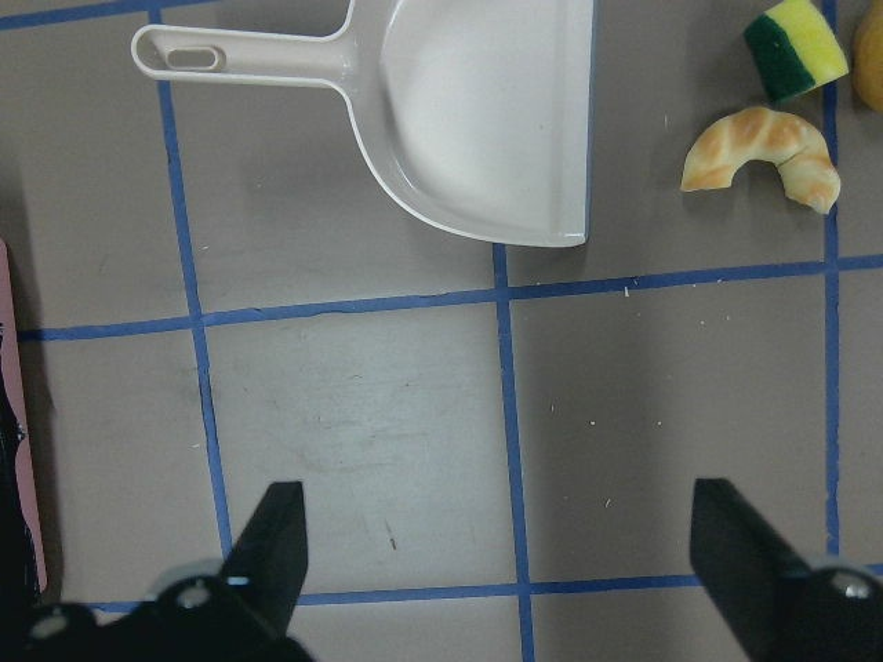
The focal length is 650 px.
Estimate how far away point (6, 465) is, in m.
0.480
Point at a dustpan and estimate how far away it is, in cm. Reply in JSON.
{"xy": [464, 93], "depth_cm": 46.4}
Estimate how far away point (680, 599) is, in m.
0.510
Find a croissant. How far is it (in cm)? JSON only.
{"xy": [752, 134], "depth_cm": 43.1}
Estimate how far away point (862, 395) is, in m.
0.478
